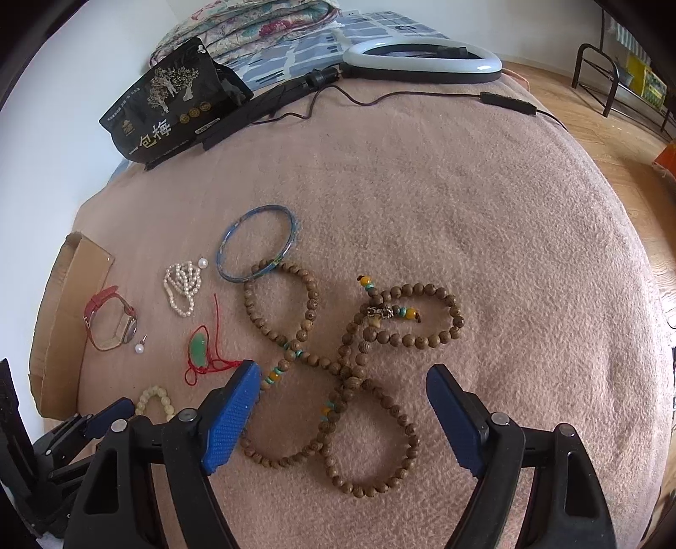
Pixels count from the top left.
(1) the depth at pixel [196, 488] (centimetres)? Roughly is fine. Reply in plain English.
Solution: Around 4 cm.
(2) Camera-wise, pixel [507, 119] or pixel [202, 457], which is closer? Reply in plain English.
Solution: That's pixel [202, 457].
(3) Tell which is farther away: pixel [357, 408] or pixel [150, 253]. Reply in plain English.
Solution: Pixel [150, 253] lies farther out.
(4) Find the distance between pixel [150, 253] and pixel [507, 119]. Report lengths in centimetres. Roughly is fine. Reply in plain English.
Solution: Close to 41 cm.
